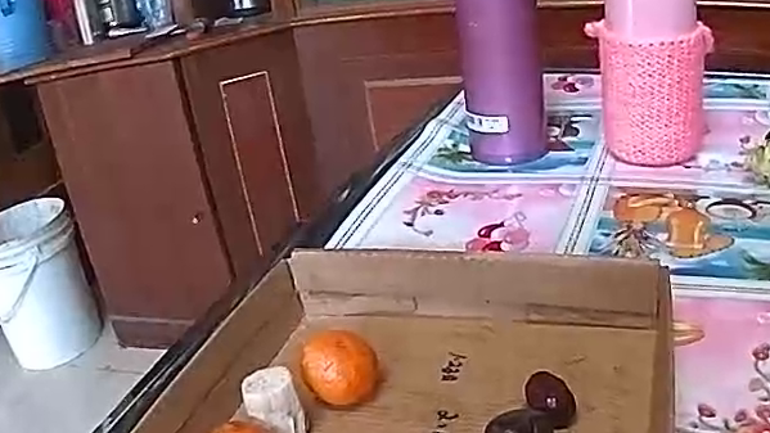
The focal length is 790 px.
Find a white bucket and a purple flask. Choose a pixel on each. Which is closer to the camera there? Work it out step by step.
White bucket: pixel (34, 284), depth ≈ 173.7 cm
Purple flask: pixel (498, 21), depth ≈ 54.7 cm
Compare the depths: 54.7 < 173.7
Closer to the camera: purple flask
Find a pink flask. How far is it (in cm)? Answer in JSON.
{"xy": [652, 40], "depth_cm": 51.6}
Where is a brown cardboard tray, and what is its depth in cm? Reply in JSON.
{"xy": [597, 368], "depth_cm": 36.7}
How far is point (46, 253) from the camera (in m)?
1.74
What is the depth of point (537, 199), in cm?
54.1
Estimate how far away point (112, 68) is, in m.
1.45
